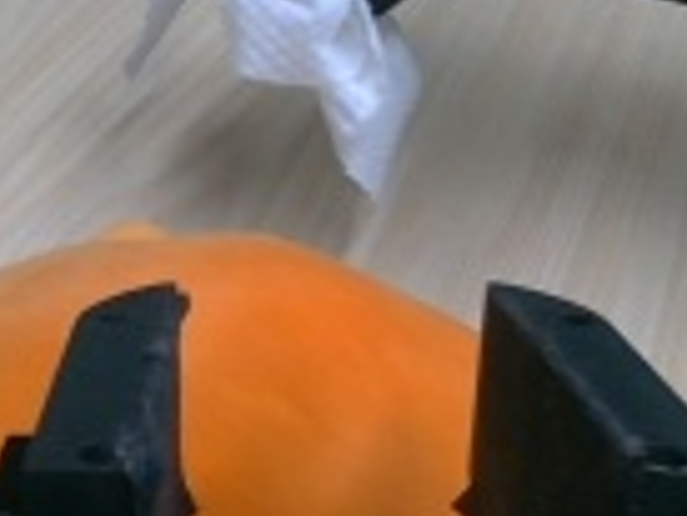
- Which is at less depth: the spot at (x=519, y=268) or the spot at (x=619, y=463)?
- The spot at (x=619, y=463).
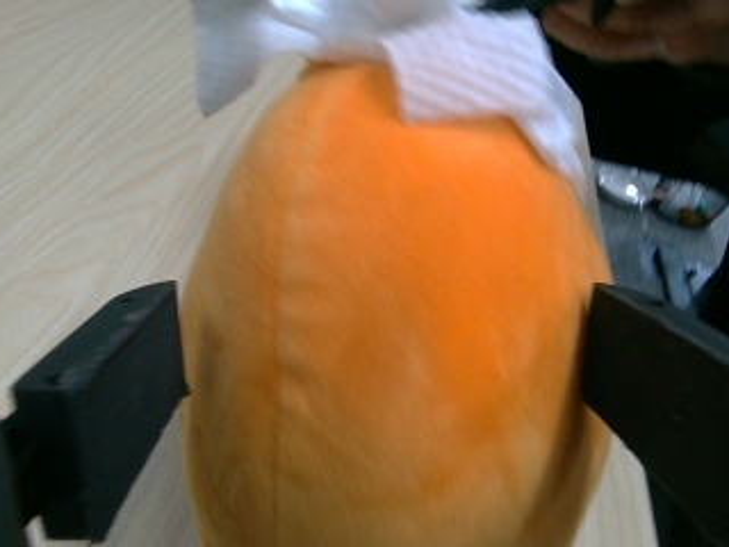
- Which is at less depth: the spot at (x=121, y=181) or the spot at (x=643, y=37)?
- The spot at (x=643, y=37).
